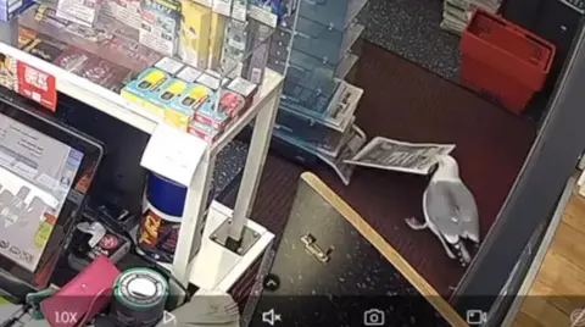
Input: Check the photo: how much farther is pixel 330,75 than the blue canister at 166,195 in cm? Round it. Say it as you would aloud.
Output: one hundred twenty-two centimetres
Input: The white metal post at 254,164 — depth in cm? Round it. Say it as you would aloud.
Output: three hundred sixty-five centimetres
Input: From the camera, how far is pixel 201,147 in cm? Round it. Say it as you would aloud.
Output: three hundred twenty-six centimetres
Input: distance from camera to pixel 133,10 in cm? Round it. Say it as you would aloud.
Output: three hundred thirty-two centimetres
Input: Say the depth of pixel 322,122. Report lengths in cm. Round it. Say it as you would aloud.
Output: four hundred eighty-five centimetres
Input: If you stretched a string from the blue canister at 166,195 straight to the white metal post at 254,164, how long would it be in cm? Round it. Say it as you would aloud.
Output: twenty-two centimetres
